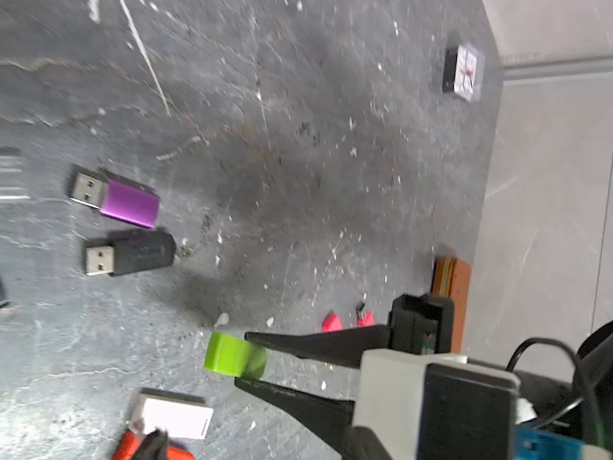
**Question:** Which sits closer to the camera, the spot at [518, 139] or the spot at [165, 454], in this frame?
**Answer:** the spot at [165, 454]

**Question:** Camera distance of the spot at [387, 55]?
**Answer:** 43.2 centimeters

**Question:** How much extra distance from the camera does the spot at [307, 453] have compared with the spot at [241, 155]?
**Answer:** 11.3 centimeters

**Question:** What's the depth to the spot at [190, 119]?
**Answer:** 23.2 centimeters

